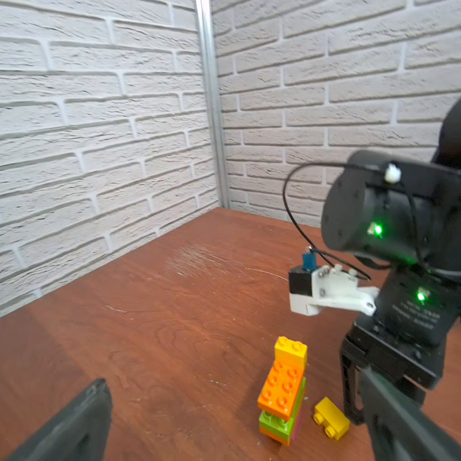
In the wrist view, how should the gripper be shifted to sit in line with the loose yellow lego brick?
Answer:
Right by 101mm; down by 200mm
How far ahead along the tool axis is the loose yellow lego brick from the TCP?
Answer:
104mm
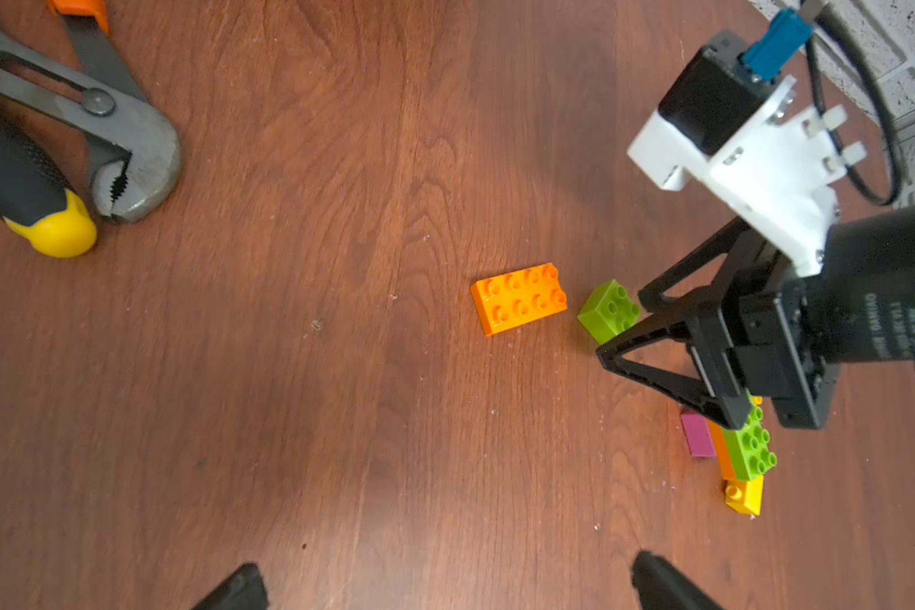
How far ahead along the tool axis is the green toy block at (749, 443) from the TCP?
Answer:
168mm
